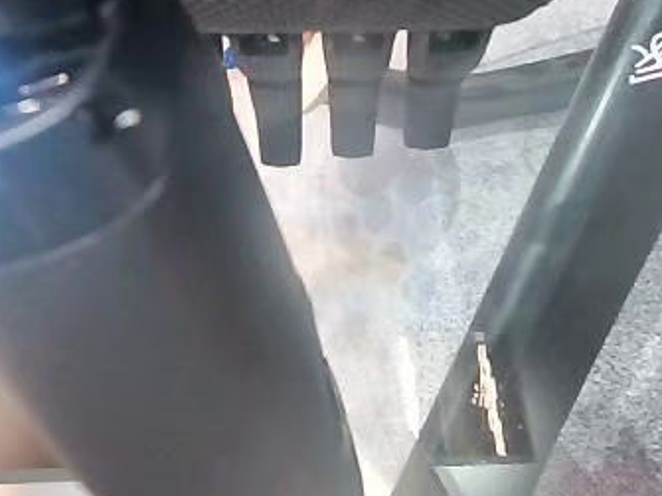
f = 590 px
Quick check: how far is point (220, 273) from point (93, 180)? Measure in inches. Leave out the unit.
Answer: 0.7
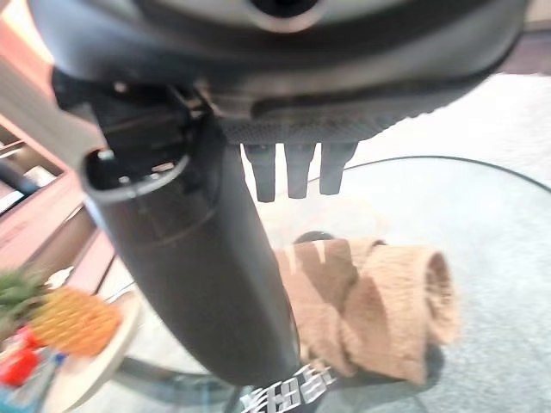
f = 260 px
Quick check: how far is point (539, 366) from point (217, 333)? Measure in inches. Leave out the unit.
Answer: 18.8
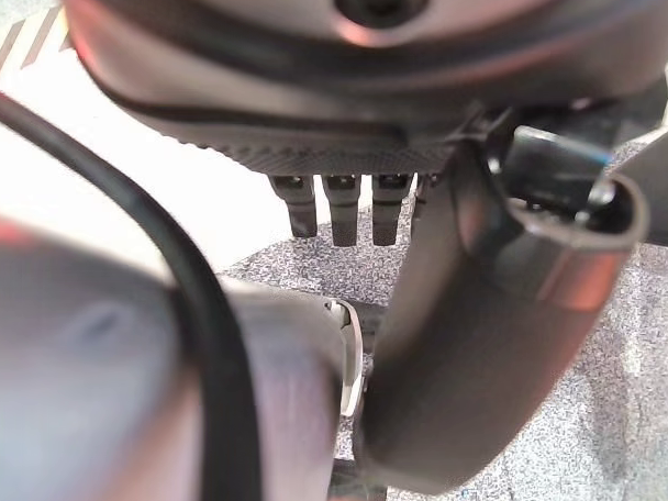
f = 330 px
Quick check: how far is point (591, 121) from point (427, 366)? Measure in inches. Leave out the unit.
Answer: 2.1
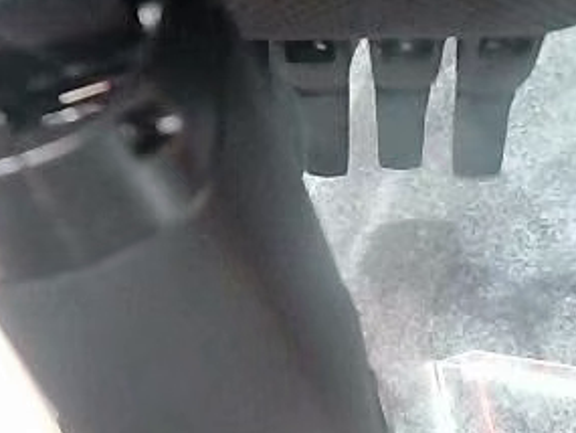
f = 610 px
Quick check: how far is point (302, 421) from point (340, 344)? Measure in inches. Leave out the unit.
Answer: 0.4
